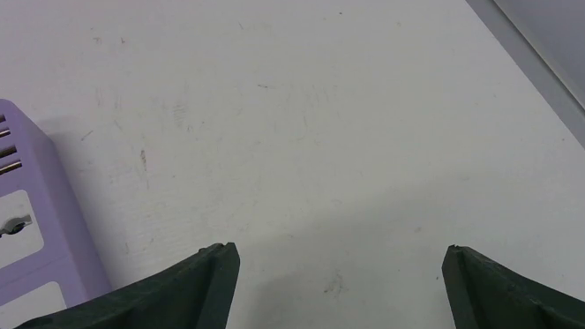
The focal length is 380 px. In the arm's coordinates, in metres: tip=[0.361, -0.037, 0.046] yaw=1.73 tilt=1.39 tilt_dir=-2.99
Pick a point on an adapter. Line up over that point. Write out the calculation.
Adapter: at (41, 272)
Where the gripper would land: (335, 289)
Error right in the image: about -0.124 m
Error up in the image: about -0.004 m
Image right, in the arm's axes = (cos(yaw), sin(yaw)) = (cos(1.73), sin(1.73)) = (-0.159, 0.987)
Image up, in the arm's axes = (-sin(yaw), cos(yaw)) = (-0.987, -0.159)
Move = error right * image right + error up * image up = -0.124 * (-0.159, 0.987) + (-0.004) * (-0.987, -0.159) = (0.024, -0.122) m
Target = tip + move = (0.361, -0.037) + (0.024, -0.122) = (0.385, -0.159) m
Distance to move = sqrt(0.024^2 + (-0.122)^2) = 0.124 m
Lined up to begin with (within 0.02 m)? 0.124 >= 0.02, so no
